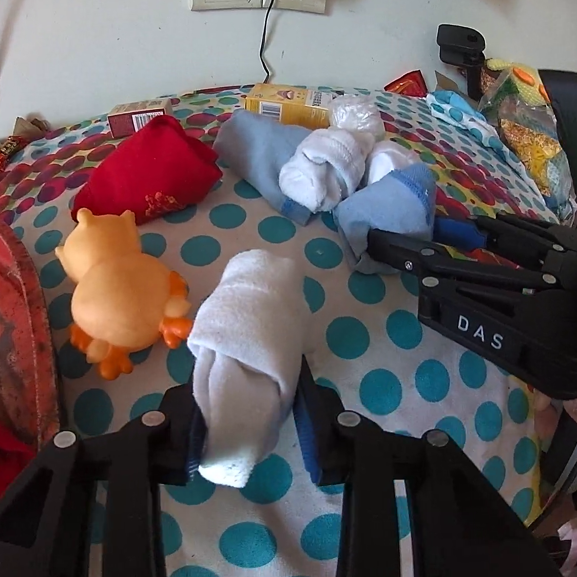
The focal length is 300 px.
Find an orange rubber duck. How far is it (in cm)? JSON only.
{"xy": [124, 286], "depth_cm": 11.6}
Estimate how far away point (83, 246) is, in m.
0.127
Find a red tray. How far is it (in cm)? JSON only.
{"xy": [26, 277], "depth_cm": 12.1}
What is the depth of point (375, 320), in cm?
15.6
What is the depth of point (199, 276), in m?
0.170
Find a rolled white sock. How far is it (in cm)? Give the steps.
Location: (250, 335)
Opposite edges: (194, 356), (298, 380)
Size in the image = sqrt((298 - 194)**2 + (380 - 356)**2) = 107 px
True size ~ 3.6 cm
Depth = focal length * true size / size in the image = 300 * 3.6 / 107 = 10.1 cm
